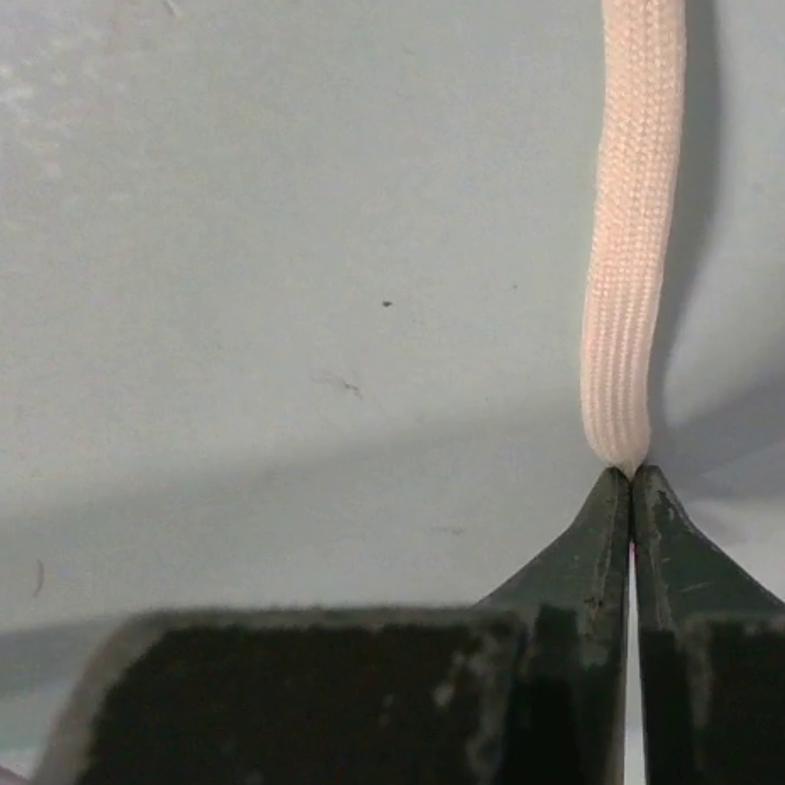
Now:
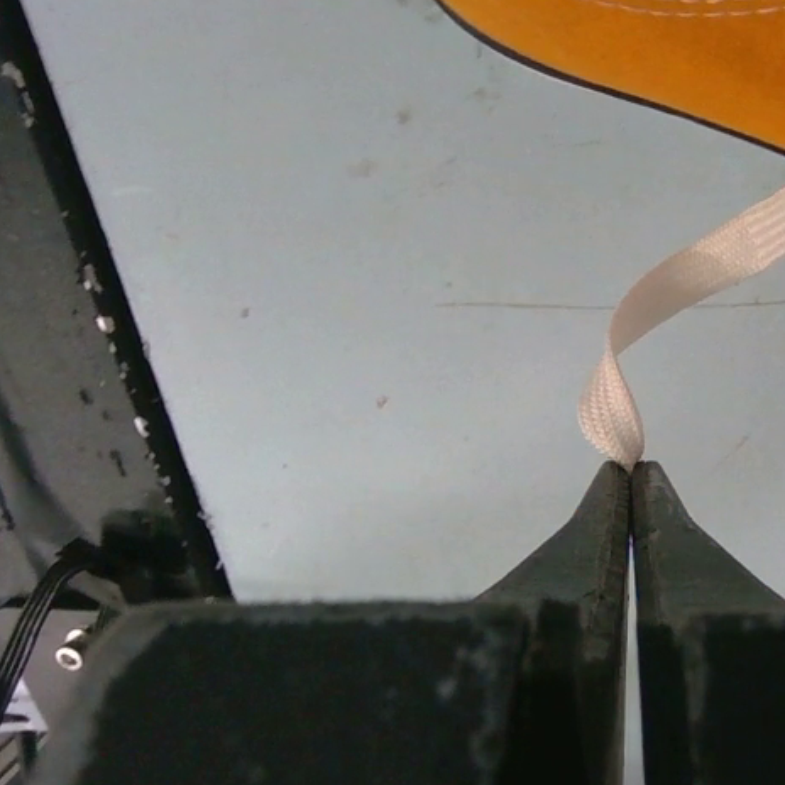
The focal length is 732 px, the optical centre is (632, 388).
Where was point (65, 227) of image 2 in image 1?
out of view
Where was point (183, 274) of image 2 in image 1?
out of view
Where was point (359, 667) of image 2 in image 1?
on the gripper
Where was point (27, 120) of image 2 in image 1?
out of view
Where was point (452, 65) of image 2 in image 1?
out of view
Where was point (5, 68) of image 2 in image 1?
out of view
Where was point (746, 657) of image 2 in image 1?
on the gripper
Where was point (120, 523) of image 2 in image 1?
out of view
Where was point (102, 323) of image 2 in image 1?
out of view
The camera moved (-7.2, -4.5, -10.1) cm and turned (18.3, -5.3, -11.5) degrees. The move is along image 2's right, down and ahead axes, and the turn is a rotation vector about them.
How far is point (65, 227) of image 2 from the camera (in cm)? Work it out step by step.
In image 1: out of view, so can't triangulate
Estimated depth ~ 20.0 cm
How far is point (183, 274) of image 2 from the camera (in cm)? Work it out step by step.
In image 1: out of view, so can't triangulate
Estimated depth ~ 20.3 cm
